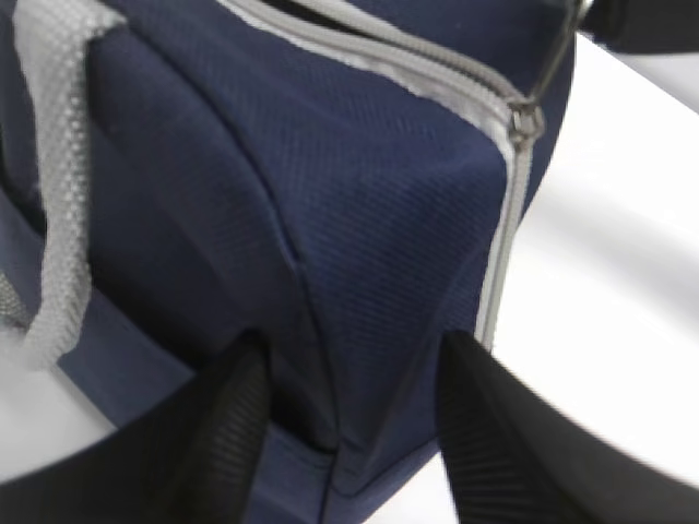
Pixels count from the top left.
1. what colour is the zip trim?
Light grey
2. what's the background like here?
It's a plain, pale white surface.
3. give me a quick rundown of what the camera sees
A navy fabric item with a grey zip and a grey webbing strap fills most of the view. Two blurry dark gripper fingers come up from the bottom edge, and the background is pale and plain.
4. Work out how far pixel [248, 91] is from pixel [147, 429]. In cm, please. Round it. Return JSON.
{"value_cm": 6}
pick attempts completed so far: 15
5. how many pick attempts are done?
15 pick attempts
